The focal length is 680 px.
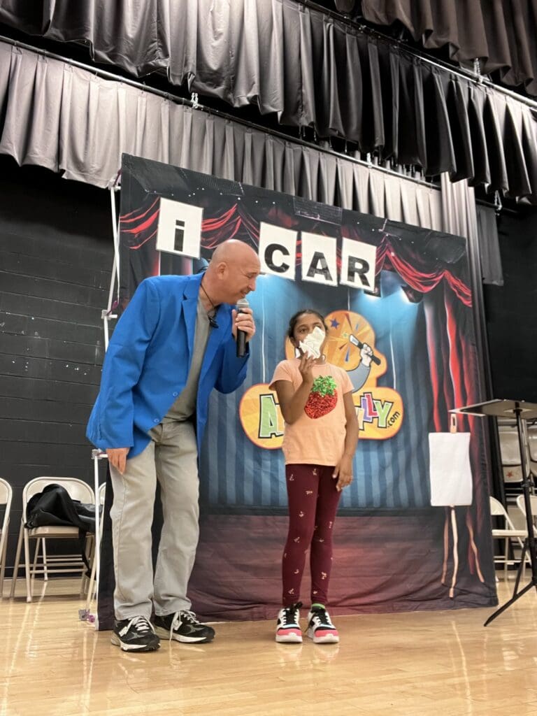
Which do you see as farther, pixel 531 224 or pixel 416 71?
pixel 531 224

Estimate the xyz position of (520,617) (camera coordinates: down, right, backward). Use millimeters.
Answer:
(1237, 1204, -3262)

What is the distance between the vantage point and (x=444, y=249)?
390 centimetres

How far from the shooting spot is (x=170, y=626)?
8.13 feet

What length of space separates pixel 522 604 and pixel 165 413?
248 cm

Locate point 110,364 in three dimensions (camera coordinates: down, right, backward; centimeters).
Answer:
(2, -56, -242)

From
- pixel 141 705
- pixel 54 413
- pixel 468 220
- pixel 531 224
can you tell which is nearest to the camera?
pixel 141 705

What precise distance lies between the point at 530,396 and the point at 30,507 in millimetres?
5848

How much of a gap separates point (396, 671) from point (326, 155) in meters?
5.34

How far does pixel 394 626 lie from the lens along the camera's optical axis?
2.90 metres

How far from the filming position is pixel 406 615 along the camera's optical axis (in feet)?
10.6

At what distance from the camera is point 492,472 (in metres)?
6.70

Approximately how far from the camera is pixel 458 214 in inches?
268

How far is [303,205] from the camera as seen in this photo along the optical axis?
3492 mm

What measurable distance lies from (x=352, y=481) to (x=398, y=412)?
1.47ft

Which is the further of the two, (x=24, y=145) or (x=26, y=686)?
(x=24, y=145)

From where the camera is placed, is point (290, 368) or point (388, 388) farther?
point (388, 388)

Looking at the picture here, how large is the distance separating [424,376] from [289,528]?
4.58ft

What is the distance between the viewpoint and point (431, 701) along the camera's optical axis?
1671mm

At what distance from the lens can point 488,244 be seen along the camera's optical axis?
7664 mm

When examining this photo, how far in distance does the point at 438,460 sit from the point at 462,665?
158 centimetres

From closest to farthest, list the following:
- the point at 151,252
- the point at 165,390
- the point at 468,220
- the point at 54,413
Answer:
the point at 165,390
the point at 151,252
the point at 54,413
the point at 468,220

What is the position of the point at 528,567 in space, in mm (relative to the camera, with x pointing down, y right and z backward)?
(1977, 2459, -6449)
